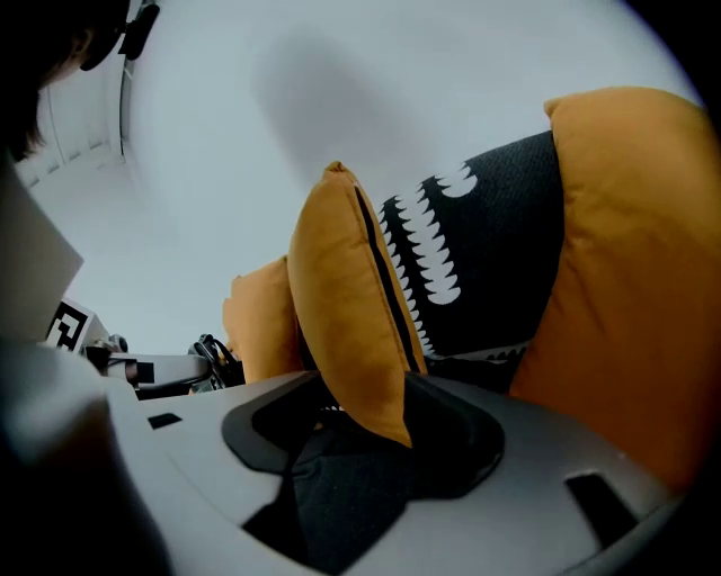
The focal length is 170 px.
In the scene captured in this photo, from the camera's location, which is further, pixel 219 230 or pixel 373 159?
pixel 219 230

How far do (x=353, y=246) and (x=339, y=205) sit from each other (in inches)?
1.98

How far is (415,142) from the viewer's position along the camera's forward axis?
0.200 meters

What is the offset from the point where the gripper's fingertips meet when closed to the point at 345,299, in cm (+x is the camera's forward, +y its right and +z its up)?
(6.0, -1.0, 4.4)

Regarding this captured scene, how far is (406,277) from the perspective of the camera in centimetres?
24.7

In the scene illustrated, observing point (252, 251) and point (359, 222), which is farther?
point (252, 251)

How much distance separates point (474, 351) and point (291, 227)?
1.510ft

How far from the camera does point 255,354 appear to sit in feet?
0.927

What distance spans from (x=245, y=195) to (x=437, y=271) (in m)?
0.506

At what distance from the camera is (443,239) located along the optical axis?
0.202 metres

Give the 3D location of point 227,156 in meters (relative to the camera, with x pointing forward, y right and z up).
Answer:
(0.316, -0.366, 0.360)

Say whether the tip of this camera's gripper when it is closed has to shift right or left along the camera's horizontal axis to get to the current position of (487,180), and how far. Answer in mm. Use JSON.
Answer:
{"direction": "right", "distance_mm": 154}

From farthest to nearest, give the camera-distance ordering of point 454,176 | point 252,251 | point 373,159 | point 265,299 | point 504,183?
point 252,251 → point 265,299 → point 373,159 → point 454,176 → point 504,183

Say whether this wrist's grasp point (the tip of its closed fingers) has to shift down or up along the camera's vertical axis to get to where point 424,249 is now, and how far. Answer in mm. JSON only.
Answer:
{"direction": "up", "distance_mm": 109}

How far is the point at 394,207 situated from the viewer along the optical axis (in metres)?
0.234

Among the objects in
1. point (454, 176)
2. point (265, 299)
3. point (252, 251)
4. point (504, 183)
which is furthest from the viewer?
point (252, 251)

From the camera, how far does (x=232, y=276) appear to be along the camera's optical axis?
678 millimetres

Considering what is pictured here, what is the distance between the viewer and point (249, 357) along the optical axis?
0.286 metres

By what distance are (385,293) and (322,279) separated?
2.53 inches

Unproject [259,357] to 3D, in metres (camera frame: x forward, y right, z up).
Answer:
(0.280, -0.193, -0.125)

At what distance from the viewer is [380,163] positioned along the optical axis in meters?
0.237

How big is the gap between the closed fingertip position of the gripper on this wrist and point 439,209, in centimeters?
20.7

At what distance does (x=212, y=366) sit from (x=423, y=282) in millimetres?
683

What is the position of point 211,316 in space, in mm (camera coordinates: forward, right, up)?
(967, -1070, -186)

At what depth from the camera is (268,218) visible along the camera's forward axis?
1.297 ft

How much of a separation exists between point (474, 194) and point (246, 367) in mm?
473
